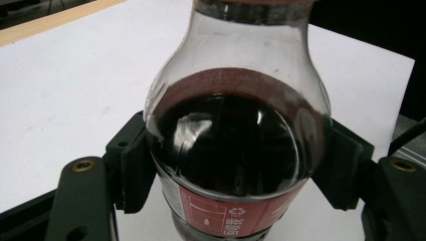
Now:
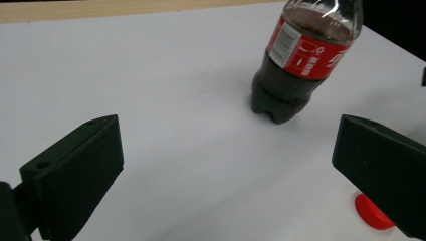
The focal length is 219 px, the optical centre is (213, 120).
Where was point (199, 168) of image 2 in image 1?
hidden
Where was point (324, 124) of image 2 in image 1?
hidden
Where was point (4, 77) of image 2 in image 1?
out of view
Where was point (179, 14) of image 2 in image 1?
[14, 46]
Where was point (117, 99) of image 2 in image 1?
out of view
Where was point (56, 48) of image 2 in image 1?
out of view
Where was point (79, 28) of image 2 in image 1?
out of view
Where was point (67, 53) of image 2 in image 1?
out of view
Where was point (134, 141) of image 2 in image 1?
out of view
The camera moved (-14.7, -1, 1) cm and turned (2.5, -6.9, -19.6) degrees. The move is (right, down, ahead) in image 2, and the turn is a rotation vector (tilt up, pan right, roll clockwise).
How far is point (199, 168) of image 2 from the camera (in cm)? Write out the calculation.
In image 1: hidden, so can't triangulate
Depth ≈ 18.4 cm
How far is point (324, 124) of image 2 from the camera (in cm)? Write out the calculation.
In image 1: hidden, so can't triangulate
Depth ≈ 24.9 cm
